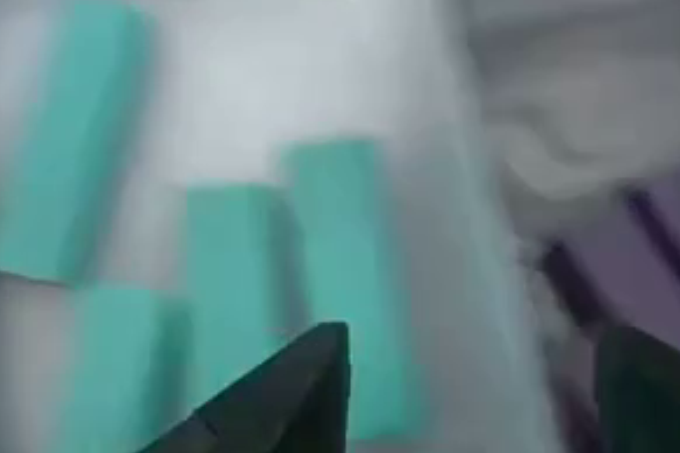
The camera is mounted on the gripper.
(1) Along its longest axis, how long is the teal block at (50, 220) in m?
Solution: 0.078 meters
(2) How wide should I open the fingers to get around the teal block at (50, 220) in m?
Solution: 0.026 meters
